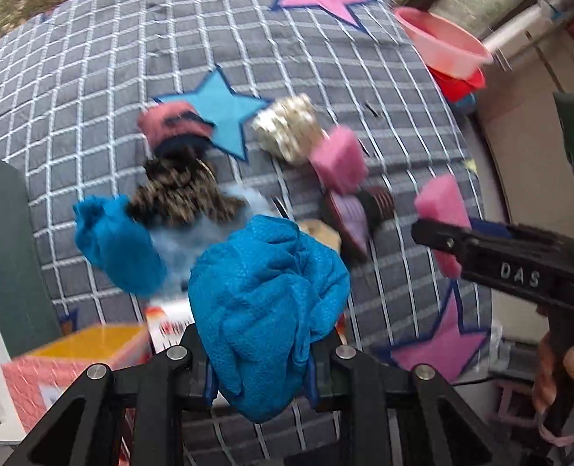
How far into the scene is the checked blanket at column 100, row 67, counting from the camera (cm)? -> Its depth is about 23.3 cm.
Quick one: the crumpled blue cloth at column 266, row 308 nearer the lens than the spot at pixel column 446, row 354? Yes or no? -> Yes.
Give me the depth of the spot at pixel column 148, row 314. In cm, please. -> 17.1 cm, roughly.
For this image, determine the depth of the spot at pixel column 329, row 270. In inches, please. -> About 3.8 in.
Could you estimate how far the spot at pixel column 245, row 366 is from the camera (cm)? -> 7.2 cm or so.
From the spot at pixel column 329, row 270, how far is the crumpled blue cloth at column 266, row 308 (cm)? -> roughly 3.3 cm
